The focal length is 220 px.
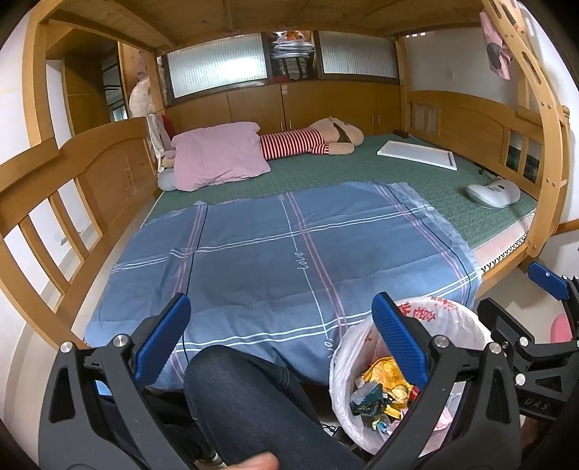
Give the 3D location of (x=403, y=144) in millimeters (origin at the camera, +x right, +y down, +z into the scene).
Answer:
(872, -625, 1321)

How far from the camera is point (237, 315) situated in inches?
16.54

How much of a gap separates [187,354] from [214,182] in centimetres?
85.6

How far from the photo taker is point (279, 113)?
4.808 feet

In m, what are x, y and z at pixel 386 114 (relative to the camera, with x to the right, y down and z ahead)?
(0.905, -1.017, 1.563)

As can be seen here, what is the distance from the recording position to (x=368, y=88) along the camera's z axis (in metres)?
1.427

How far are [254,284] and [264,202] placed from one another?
407 mm

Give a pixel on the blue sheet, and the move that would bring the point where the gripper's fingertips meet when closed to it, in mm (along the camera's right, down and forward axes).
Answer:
(290, 260), offset (23, 35, 416)

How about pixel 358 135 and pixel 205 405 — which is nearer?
pixel 205 405

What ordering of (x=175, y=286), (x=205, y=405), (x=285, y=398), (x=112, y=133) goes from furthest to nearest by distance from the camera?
(x=112, y=133)
(x=175, y=286)
(x=285, y=398)
(x=205, y=405)

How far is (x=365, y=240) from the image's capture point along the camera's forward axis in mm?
568

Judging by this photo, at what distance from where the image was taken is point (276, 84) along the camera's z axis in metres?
1.345

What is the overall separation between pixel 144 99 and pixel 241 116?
2.431ft

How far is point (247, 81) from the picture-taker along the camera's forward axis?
135.8 cm

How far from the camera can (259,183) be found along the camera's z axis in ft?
3.259

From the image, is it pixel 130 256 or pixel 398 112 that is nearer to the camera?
pixel 130 256

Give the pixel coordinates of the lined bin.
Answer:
(354, 367)

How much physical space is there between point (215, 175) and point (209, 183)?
53 millimetres

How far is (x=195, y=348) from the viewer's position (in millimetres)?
363
